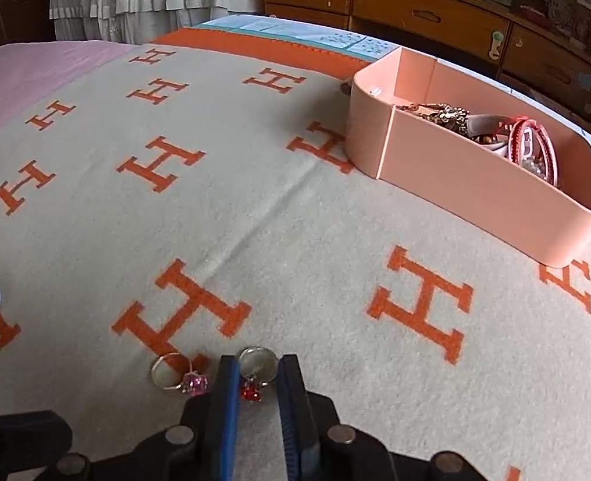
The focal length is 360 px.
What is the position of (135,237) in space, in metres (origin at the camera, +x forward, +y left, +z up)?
(0.166, 0.080, 0.002)

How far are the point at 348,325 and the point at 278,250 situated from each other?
48 mm

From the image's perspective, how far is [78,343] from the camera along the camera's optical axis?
0.125 m

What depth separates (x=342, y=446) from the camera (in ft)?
0.237

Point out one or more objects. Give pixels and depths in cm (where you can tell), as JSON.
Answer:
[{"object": "wooden dresser", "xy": [431, 18], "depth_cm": 85.2}, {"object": "white-and-orange H-pattern blanket", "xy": [314, 233], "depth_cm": 17.4}, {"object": "pink-stone ring", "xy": [181, 376]}, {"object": "red-stone ring", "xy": [256, 374]}]

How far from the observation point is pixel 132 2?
3.910ft

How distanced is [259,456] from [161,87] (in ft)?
0.998

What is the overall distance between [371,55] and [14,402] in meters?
0.451

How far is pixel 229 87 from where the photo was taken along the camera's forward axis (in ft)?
0.938

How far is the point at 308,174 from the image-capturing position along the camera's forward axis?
0.205 meters

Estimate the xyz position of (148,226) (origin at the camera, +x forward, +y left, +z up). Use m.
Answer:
(0.172, 0.075, 0.008)

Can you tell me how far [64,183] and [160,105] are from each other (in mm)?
109

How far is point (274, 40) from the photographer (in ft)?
1.272

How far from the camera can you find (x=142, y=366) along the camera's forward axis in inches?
4.80

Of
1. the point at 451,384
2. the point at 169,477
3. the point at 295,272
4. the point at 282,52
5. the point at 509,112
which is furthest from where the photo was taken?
the point at 282,52

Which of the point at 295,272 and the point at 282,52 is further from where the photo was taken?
the point at 282,52

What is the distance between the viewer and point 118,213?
0.580 feet

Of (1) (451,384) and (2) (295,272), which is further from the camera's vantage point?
(2) (295,272)
